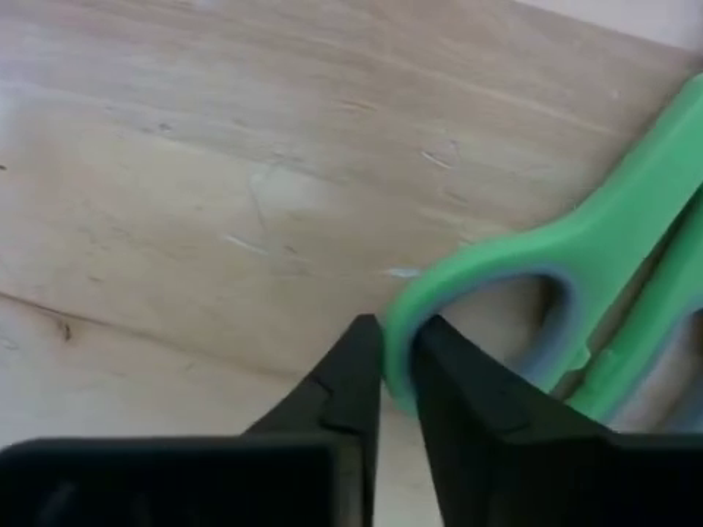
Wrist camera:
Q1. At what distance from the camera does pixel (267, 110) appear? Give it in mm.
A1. 105 millimeters.

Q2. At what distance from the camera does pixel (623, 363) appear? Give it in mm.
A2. 110 millimeters.

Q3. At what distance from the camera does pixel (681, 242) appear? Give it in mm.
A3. 103 millimeters.

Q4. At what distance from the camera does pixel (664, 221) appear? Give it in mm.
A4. 99 millimeters.

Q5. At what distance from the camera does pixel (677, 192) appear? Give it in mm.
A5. 97 millimeters.

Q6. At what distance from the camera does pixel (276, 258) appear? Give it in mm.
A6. 114 millimeters.

